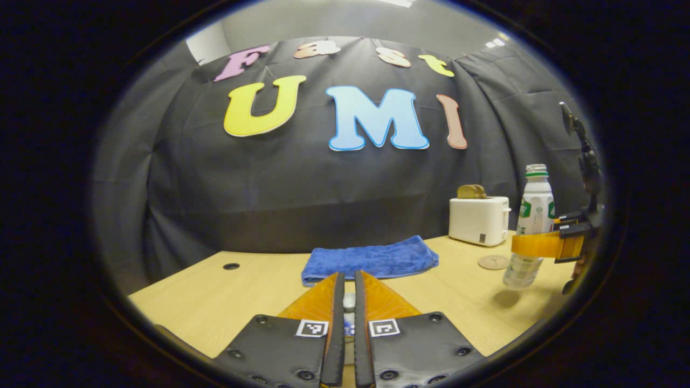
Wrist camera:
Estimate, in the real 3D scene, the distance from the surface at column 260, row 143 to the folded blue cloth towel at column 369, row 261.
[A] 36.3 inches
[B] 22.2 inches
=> [B] 22.2 inches
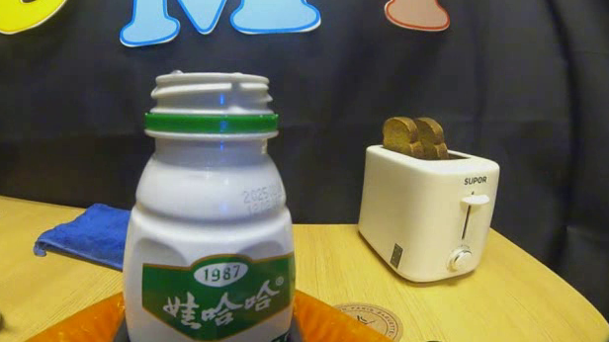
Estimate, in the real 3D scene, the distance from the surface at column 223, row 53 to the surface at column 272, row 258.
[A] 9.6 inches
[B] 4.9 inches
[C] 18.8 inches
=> [C] 18.8 inches
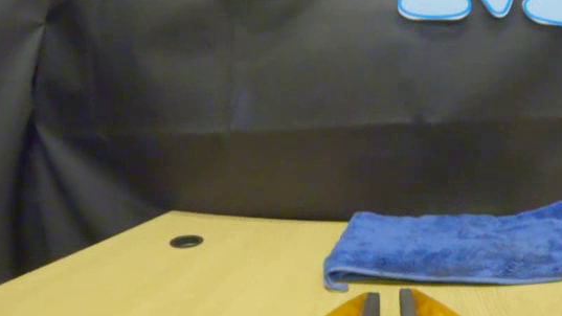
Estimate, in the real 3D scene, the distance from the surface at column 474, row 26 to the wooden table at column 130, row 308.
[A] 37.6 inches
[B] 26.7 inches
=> [B] 26.7 inches
